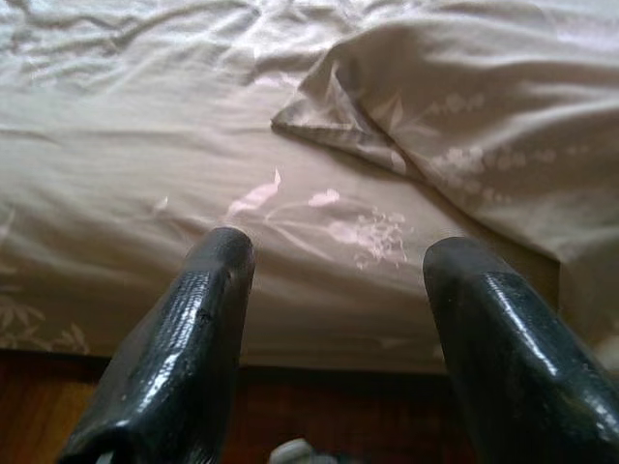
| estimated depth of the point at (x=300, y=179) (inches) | 14.5 |
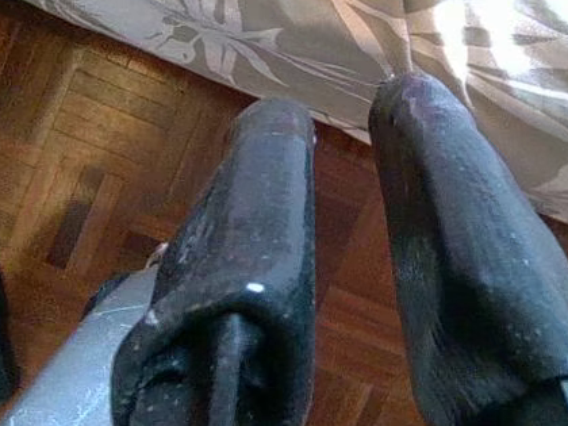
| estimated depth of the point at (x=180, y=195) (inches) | 26.9 |
